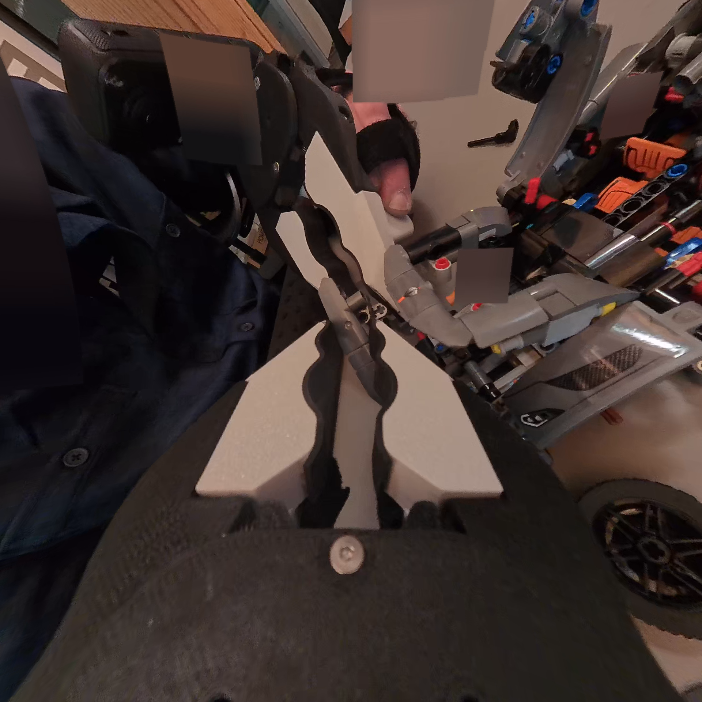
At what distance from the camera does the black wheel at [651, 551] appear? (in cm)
It's 9.9 cm away.
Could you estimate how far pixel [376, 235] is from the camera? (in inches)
Approximately 5.8 in.
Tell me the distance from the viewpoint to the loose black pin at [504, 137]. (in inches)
Roughly 8.6 in from the viewpoint.
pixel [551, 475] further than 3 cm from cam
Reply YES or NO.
YES
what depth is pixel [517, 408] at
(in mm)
Roughly 112 mm.
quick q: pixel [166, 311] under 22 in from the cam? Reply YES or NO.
YES
